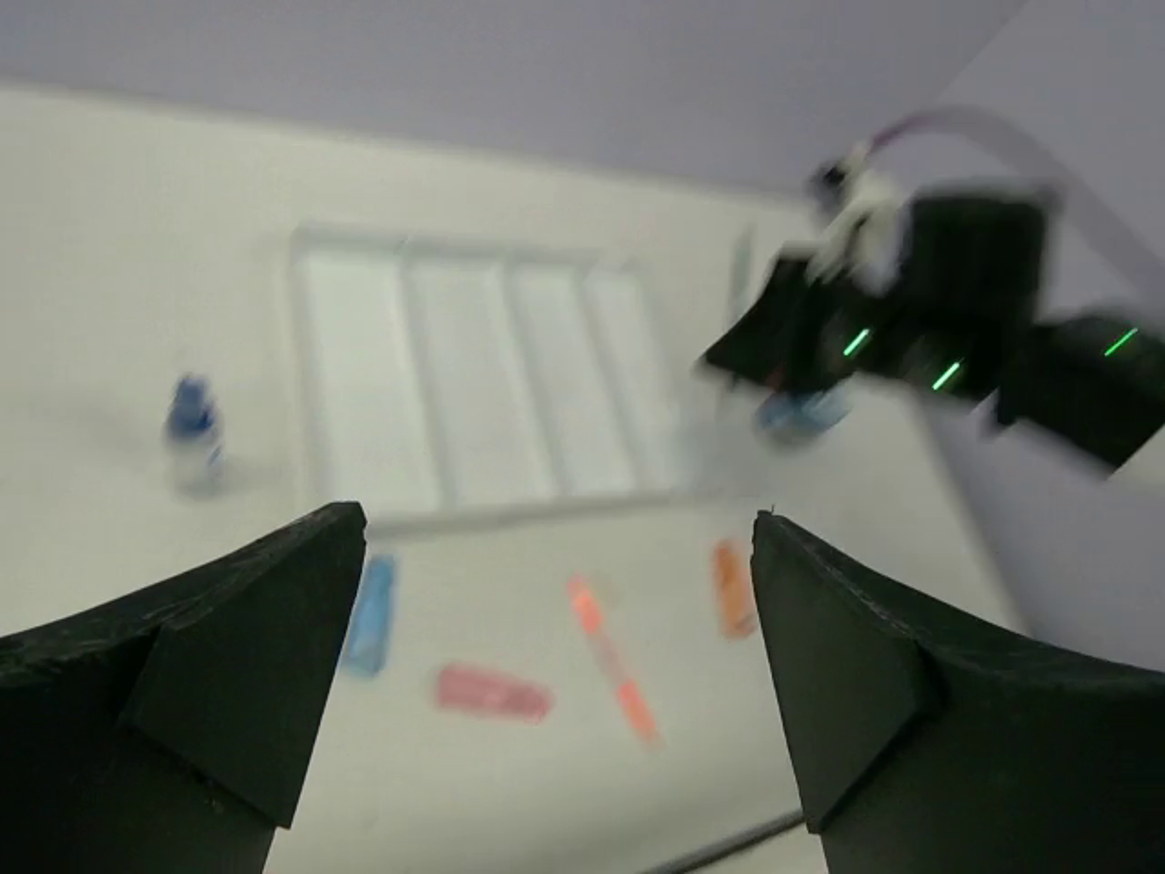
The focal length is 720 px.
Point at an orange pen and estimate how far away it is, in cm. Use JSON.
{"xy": [610, 658], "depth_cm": 55.2}
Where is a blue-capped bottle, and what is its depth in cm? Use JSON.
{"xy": [190, 430], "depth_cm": 42.6}
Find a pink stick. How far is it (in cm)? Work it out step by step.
Location: (492, 691)
Opposite edges: (435, 683), (551, 702)
Size in the image = sqrt((551 - 435)^2 + (702 - 683)^2) = 118 px
Actual size: about 8.6 cm
Distance from the camera = focal length * actual size / size in the image = 720 * 8.6 / 118 = 52.5 cm
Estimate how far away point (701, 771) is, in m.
0.54
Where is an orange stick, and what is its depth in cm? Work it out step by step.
Location: (730, 585)
Opposite edges: (726, 539), (740, 638)
Size in the image = sqrt((740 - 726)^2 + (638 - 539)^2) = 100 px
Actual size: about 8.7 cm
Distance from the camera = focal length * actual size / size in the image = 720 * 8.7 / 100 = 62.6 cm
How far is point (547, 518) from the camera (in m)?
0.58
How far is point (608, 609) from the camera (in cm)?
57.0
